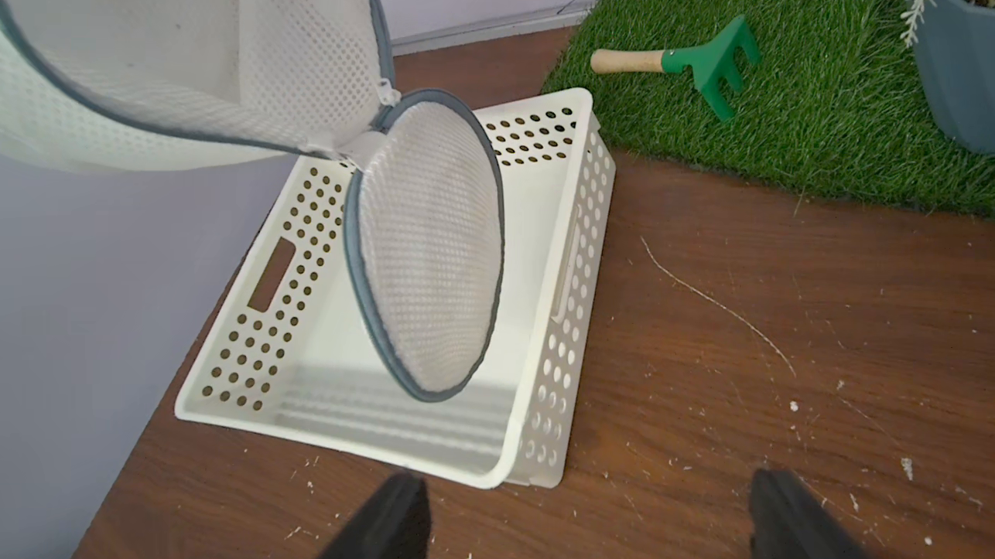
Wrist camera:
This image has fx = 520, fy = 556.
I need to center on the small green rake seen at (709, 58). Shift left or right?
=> Right
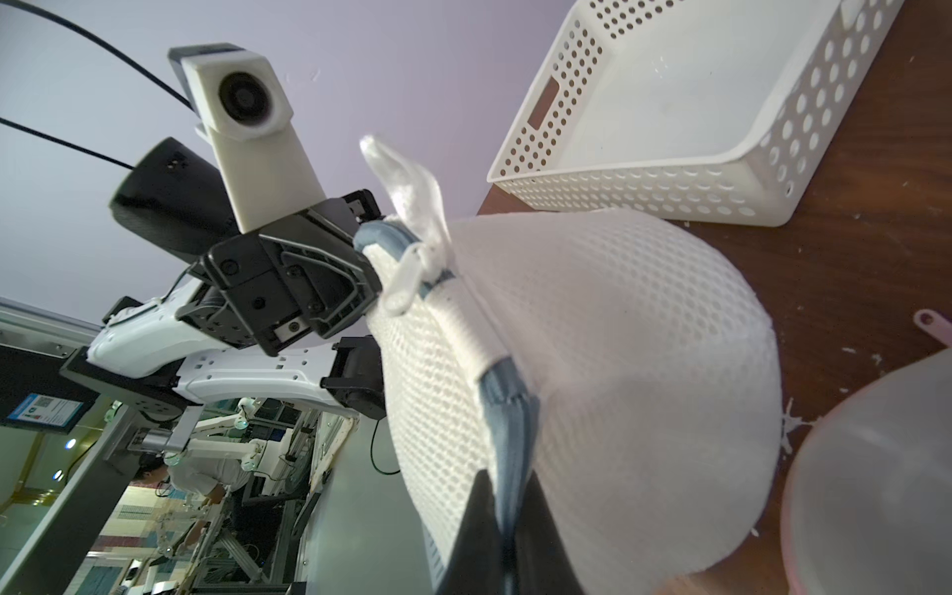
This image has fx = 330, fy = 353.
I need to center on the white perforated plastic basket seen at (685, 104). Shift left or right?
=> Right
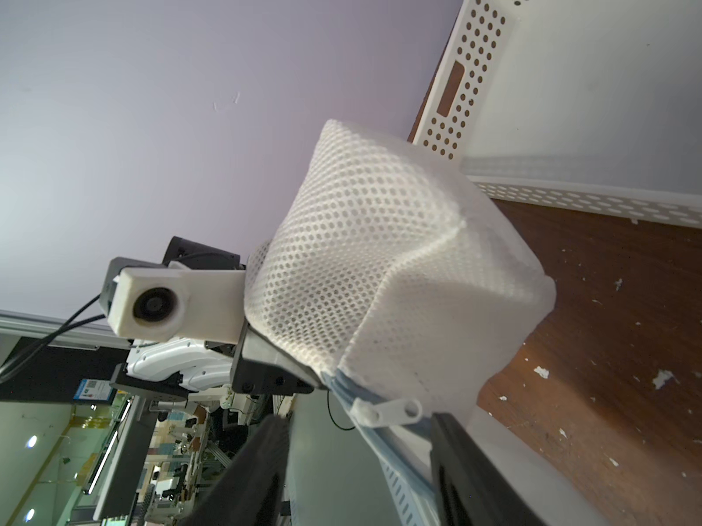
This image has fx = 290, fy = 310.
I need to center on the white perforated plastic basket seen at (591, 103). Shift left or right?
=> Right
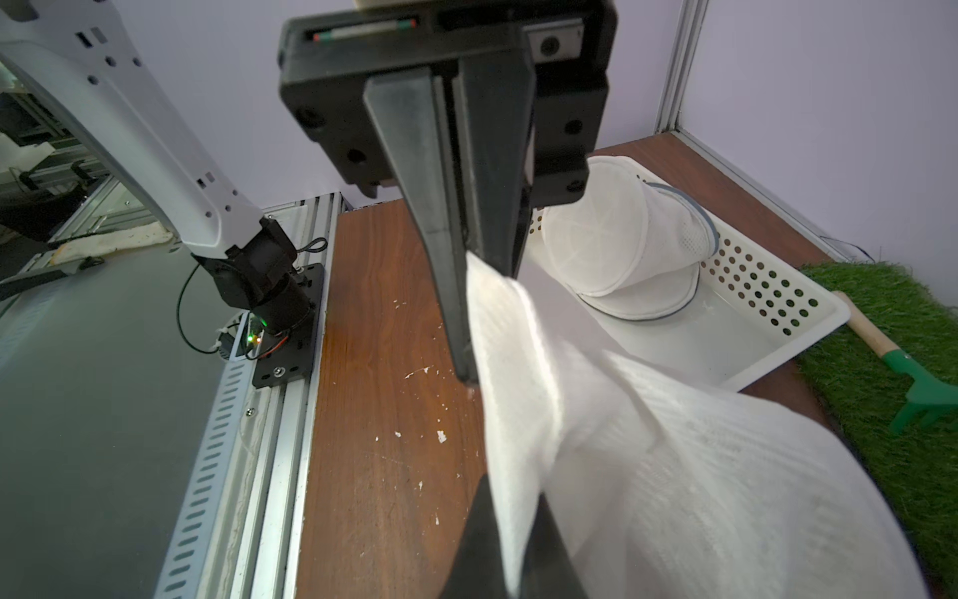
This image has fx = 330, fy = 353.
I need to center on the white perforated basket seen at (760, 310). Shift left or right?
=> Right
